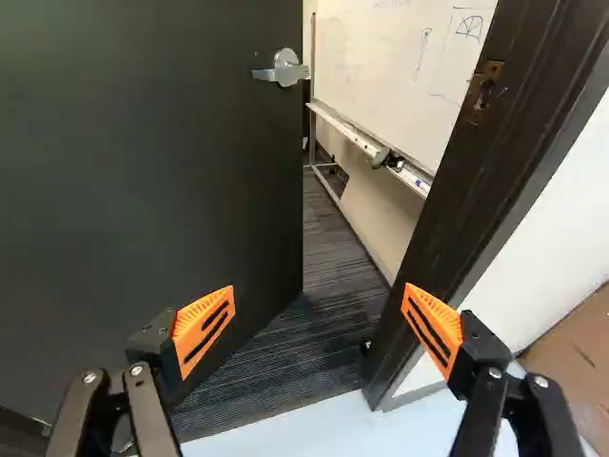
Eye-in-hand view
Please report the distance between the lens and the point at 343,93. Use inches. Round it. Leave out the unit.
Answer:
52
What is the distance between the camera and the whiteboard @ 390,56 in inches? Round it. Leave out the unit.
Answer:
35
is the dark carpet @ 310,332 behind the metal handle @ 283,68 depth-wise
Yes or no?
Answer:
Yes
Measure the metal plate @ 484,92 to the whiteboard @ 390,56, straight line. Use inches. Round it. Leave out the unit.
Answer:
33
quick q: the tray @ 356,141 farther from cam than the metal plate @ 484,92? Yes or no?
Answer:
Yes
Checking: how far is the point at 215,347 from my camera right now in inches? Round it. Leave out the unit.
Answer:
34
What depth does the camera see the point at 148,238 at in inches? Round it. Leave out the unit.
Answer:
20
